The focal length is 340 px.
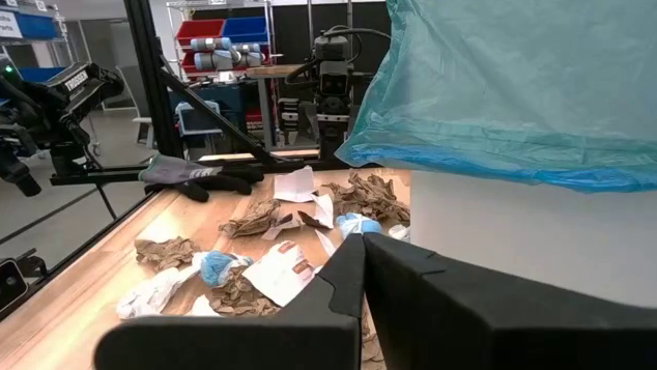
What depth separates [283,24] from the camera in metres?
3.110

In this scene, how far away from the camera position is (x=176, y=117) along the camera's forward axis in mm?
780

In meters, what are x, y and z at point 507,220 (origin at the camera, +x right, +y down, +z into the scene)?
(0.116, 0.023, 0.216)

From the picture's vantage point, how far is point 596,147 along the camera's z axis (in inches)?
6.61

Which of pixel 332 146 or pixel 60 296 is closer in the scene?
pixel 60 296

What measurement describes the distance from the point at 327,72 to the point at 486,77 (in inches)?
15.58

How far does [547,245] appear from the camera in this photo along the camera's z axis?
0.210 meters

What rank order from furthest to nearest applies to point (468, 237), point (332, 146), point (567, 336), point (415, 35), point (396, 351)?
point (332, 146) > point (468, 237) > point (415, 35) > point (396, 351) > point (567, 336)

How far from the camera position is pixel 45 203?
2837mm

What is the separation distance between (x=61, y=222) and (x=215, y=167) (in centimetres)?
251.3

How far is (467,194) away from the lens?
22.3cm

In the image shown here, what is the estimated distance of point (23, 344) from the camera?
0.317 metres

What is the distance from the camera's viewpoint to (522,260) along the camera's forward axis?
0.221 metres

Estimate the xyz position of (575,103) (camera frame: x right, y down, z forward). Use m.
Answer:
(0.128, -0.042, 0.172)

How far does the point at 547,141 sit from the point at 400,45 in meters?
0.102

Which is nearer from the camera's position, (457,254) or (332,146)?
(457,254)

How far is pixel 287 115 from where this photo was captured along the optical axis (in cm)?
56.9

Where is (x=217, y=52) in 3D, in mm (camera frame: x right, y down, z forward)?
(-909, -1080, 2735)

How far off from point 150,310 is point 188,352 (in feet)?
1.210

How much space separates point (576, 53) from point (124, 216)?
0.650m

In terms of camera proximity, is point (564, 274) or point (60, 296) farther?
point (60, 296)

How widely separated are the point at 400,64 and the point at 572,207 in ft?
0.438

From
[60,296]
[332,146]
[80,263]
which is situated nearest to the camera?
[60,296]
